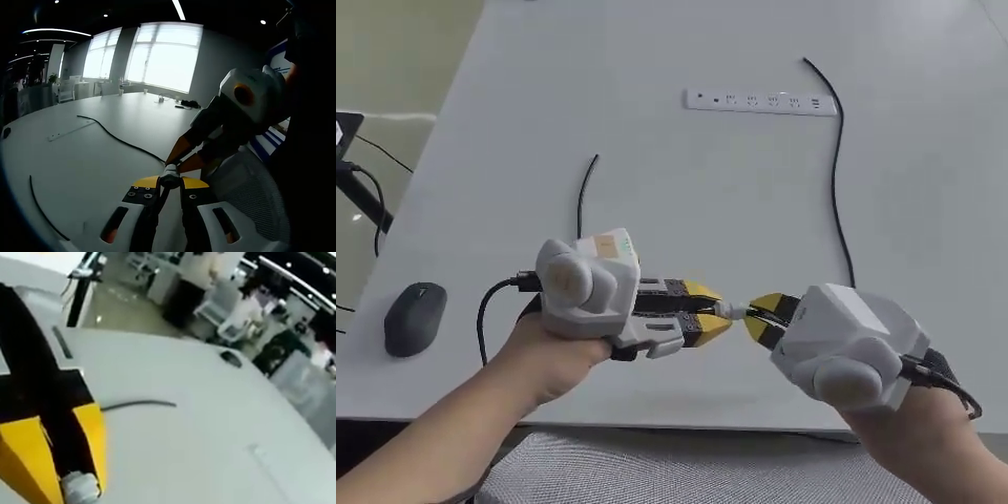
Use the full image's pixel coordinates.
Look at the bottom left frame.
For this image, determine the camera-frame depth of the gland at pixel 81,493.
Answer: 3.8 in.
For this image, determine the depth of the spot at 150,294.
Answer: 162.9 in.
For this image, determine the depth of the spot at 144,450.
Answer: 15.3 in.
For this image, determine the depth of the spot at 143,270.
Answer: 173.6 in.
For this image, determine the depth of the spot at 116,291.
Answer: 151.9 in.
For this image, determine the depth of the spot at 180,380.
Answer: 25.5 in.
